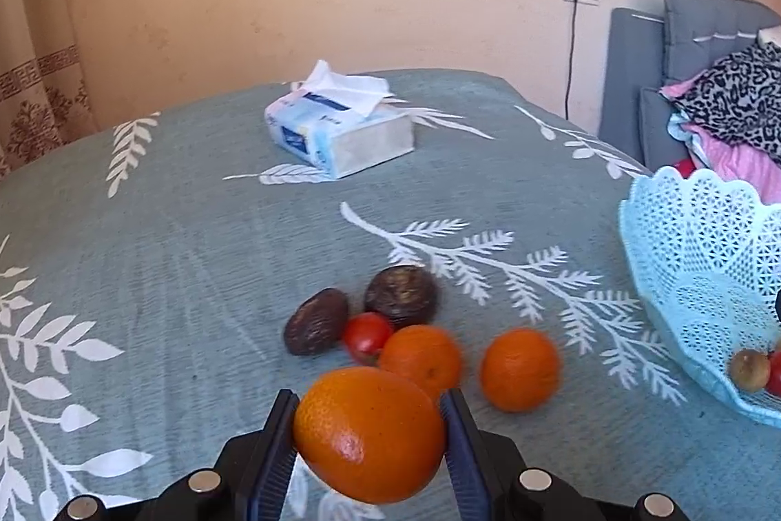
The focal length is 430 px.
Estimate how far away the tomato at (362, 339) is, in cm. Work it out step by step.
True size: about 2.5 cm
Edge pixels: (351, 356), (379, 314)
Size in the image = sqrt((379 - 351)^2 + (356 - 314)^2) = 50 px
Distance = focal length * true size / size in the image = 430 * 2.5 / 50 = 21.5 cm
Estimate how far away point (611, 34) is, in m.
1.154
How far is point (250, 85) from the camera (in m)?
1.012
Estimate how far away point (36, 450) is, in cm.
17.3
